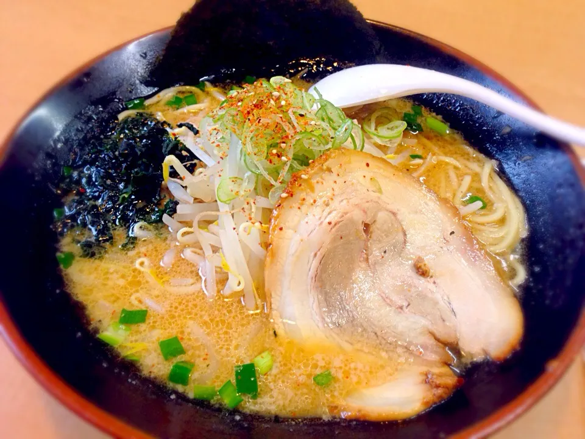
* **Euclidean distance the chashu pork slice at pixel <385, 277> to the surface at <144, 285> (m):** 0.090
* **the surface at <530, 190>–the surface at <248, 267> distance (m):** 0.118
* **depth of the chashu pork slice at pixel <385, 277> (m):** 0.182
